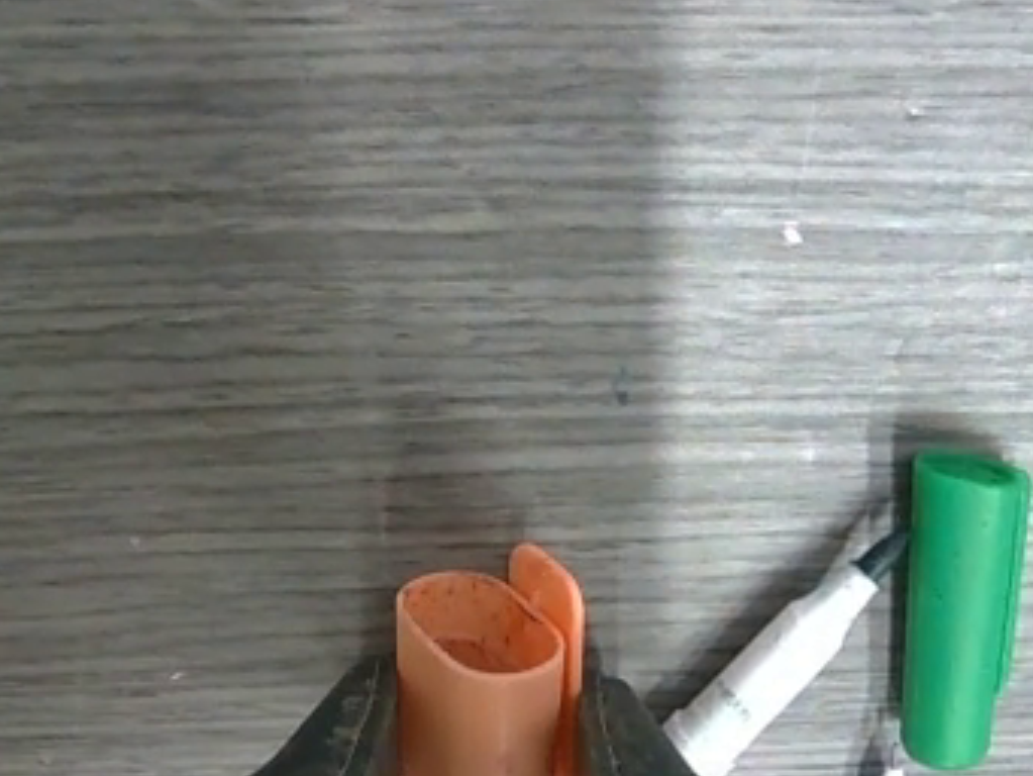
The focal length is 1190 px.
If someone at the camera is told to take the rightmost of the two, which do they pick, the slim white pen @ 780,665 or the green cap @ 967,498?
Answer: The green cap.
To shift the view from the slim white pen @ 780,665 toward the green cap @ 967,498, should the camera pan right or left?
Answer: Right.
